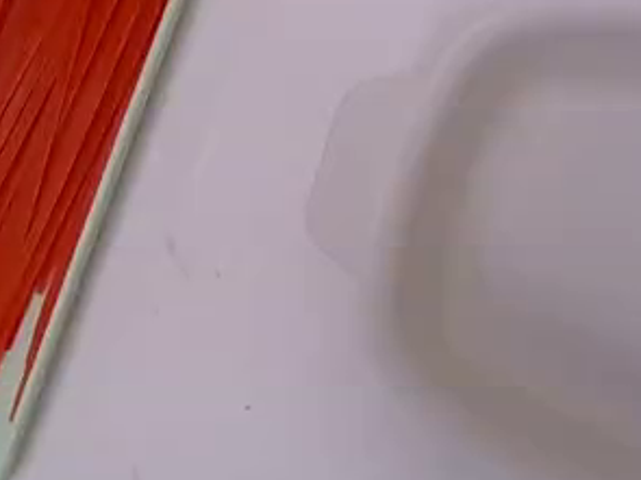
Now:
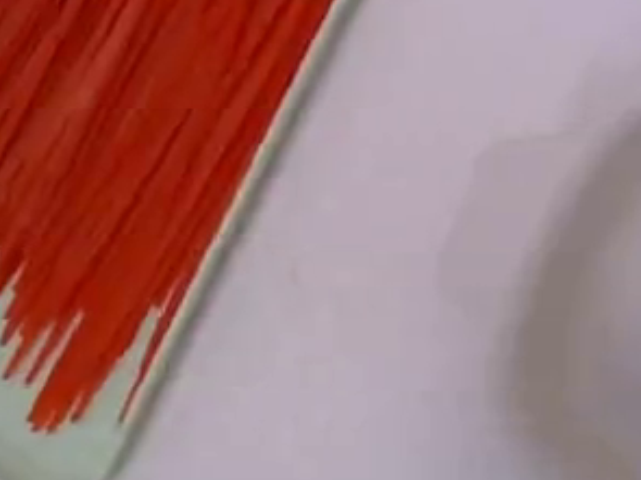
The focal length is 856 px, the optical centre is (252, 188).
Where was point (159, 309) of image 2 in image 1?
[41, 296]
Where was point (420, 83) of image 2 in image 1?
[277, 37]
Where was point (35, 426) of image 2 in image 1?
out of view
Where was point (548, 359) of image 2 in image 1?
[426, 298]
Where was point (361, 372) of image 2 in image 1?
[248, 334]
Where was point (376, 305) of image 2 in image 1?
[256, 265]
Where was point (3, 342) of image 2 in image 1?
out of view
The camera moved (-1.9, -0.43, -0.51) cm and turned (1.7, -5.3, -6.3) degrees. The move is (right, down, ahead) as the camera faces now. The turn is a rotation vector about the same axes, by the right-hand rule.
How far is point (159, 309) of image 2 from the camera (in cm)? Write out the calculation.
Same point in image 1: (41, 296)
Lens distortion: small
With the camera's turn undone = (41, 296) rotated by (-1.7, 5.3, 6.3) degrees = (111, 300)
Disparity in x = 111 - 159 = -48 px
Pixels from centre = 111 - 252 = -141 px
Depth = (focal length * move right - pixels from centre * move ahead) / disparity = (856 * (-1.9) - (-141) * (-0.51)) / (-48) = (-1626.4 - 71.91) / (-48) = -1698.31 / (-48) = 35.4 cm
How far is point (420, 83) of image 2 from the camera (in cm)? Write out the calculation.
Same point in image 1: (277, 37)
Lens distortion: small
With the camera's turn undone = (277, 37) rotated by (-1.7, 5.3, 6.3) degrees = (371, 70)
Disparity in x = 371 - 420 = -49 px
Pixels from centre = 371 - 252 = 119 px
Depth = (focal length * move right - pixels from centre * move ahead) / disparity = (856 * (-1.9) - 119 * (-0.51)) / (-49) = (-1626.4 - (-60.69)) / (-49) = -1565.71 / (-49) = 32.0 cm
